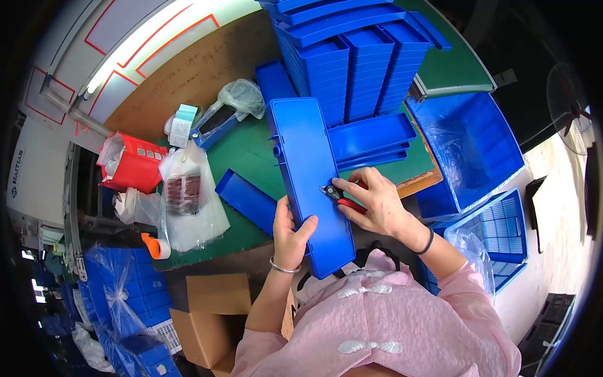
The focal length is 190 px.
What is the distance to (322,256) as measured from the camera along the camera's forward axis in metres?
0.312

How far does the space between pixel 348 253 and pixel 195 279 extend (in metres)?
0.701

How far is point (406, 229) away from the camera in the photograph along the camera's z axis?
0.276 metres

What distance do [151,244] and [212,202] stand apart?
1.042 ft

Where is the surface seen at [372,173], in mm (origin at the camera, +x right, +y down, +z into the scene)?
(109, -23, 284)

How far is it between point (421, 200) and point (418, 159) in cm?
40.6

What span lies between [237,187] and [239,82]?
356mm

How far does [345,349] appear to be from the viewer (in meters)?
0.142

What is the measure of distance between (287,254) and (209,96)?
0.636 meters

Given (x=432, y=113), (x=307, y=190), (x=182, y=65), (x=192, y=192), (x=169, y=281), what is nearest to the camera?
(x=307, y=190)

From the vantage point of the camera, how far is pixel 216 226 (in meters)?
0.595

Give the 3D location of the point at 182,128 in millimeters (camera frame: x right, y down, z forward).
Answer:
(-449, -228, 609)

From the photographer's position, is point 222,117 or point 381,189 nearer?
point 381,189

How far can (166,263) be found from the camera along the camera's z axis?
59.0 centimetres

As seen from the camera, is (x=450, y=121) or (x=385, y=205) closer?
(x=385, y=205)

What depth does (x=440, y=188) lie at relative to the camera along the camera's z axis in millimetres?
657

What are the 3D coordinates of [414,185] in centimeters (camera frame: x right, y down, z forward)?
(36.4, -1.1, 55.4)

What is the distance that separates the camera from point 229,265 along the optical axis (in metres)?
1.246

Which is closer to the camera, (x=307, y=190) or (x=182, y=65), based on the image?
(x=307, y=190)

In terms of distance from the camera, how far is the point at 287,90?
0.543 metres

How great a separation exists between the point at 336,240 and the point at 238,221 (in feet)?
1.221

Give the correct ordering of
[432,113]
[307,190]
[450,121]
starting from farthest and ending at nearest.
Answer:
1. [450,121]
2. [432,113]
3. [307,190]

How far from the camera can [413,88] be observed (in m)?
0.619
